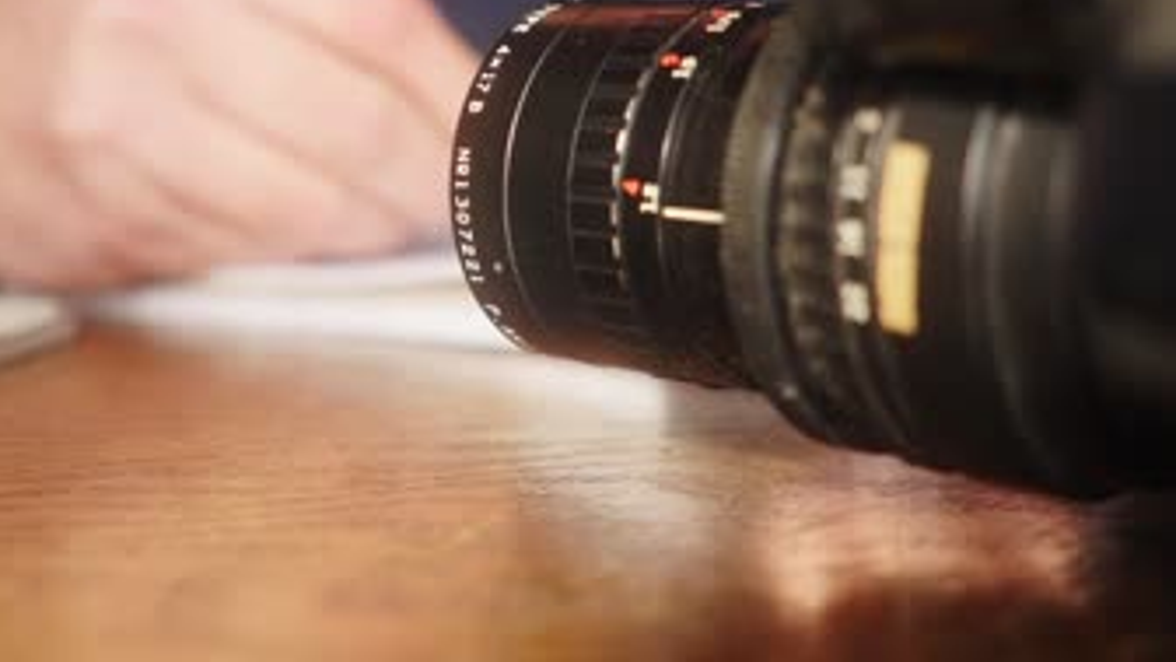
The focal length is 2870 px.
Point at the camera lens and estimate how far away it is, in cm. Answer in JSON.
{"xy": [782, 232], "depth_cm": 48.6}
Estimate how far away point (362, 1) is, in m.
0.68
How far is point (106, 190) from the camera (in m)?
0.68
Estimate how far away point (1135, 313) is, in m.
0.43
